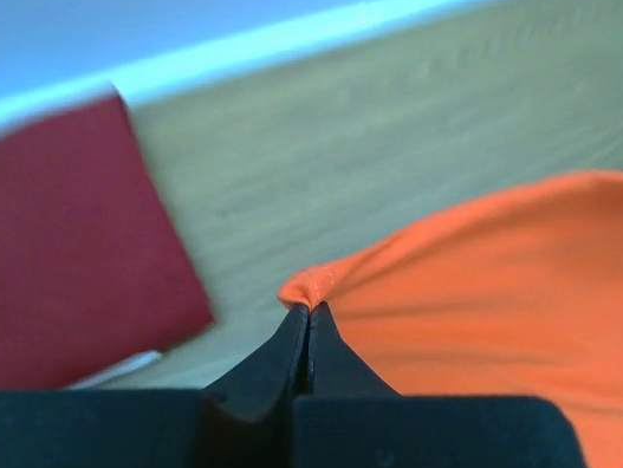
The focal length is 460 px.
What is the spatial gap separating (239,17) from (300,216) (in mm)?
204

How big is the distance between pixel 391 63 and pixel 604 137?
0.769 feet

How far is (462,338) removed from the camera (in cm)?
26.7

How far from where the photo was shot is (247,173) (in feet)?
1.44

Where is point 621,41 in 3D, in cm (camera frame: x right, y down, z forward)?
(35.4, -22.0, 52.0)

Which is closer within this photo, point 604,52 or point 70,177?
point 70,177

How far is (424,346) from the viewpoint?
264 mm

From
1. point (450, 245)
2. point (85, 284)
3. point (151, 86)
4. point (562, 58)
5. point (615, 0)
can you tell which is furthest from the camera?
point (615, 0)

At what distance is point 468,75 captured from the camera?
0.49 m

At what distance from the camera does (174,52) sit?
46.1 centimetres

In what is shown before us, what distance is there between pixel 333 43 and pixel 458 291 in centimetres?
34.1

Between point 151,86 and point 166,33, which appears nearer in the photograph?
point 166,33

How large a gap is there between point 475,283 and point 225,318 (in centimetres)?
20.9

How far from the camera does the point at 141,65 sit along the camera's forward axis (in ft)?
1.51

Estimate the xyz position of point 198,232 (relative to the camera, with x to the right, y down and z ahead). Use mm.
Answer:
(-100, -1, 413)

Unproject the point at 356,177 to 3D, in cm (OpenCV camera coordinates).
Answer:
(4.3, -5.3, 44.0)

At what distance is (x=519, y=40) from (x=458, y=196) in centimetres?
21.9

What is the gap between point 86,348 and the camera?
12.63 inches

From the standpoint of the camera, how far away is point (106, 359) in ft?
1.06

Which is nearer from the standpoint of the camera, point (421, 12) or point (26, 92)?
point (26, 92)

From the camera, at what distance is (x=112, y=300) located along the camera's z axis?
33.8 centimetres

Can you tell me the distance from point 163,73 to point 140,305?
0.25m

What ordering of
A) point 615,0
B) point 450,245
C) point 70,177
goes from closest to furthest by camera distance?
1. point 450,245
2. point 70,177
3. point 615,0
